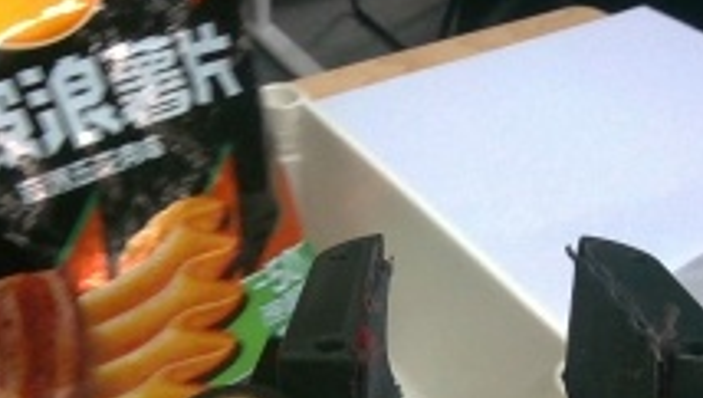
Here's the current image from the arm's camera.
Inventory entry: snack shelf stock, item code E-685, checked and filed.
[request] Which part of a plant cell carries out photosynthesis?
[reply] The chloroplast
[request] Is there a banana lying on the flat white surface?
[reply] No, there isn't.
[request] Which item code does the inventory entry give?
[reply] The inventory entry gives the item code E-685.
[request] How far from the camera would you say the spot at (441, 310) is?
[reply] roughly 0.250 m
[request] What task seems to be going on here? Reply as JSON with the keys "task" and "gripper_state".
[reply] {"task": "handling a snack packet near a white box-like object", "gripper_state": "open"}
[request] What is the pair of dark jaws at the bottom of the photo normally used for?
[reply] They are normally used for gripping and holding objects.
